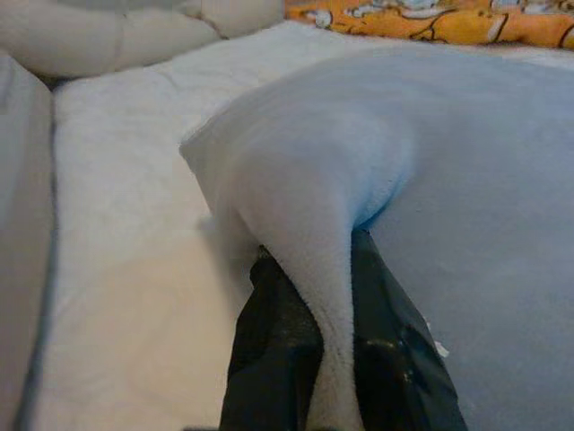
> Give me the depth of the surface at [34, 400]. I need it in centimeters. Return JSON.
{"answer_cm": 26}
> how far past the surface at [168, 394] is the surface at [129, 25], depth-wise
I need it in centimeters. Return JSON.
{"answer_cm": 60}
> What's the depth to the surface at [455, 192]? I need it in centimeters. Return JSON.
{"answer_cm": 11}
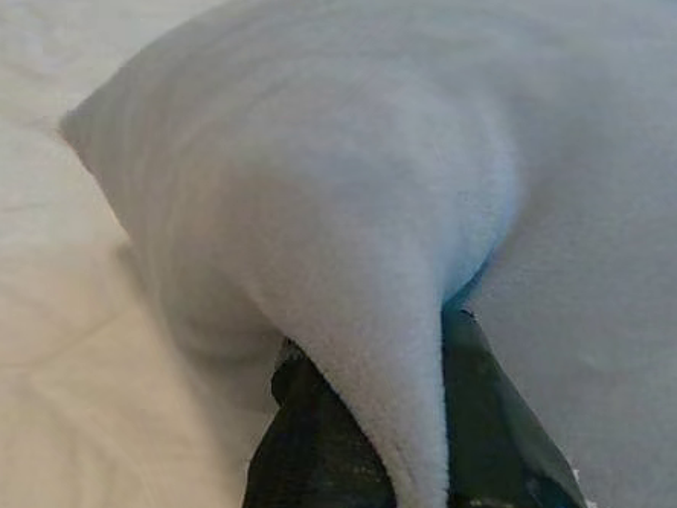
> Give me the depth of the surface at [356, 289]. I need it in centimeters. Return JSON.
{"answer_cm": 7}
> how far past the surface at [253, 212] is the surface at [51, 392], depth-wise
I need it in centimeters. Return JSON.
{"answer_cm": 21}
> What's the depth to the surface at [578, 260]? I need it in centimeters. Return JSON.
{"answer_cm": 10}
